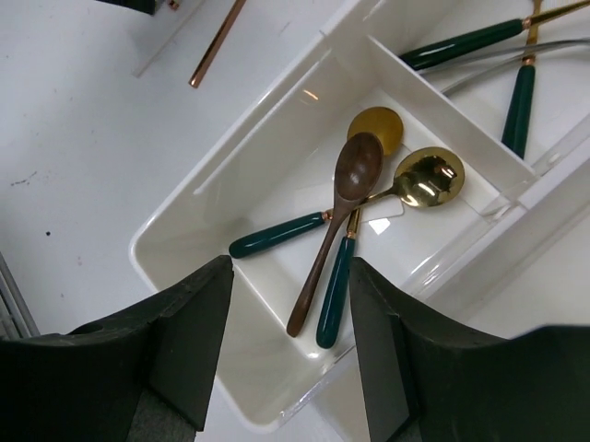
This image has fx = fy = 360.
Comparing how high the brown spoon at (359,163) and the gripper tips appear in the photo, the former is higher.
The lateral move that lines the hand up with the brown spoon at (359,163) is 4.4 cm to the right.
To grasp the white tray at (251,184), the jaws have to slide left.
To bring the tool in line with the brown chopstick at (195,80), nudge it left.
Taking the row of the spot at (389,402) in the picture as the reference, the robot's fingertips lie above it.
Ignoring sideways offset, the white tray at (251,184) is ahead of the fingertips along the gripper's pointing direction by 11.0 cm.
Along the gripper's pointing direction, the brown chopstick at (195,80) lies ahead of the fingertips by 23.0 cm.
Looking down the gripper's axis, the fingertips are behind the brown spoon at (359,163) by 10.7 cm.
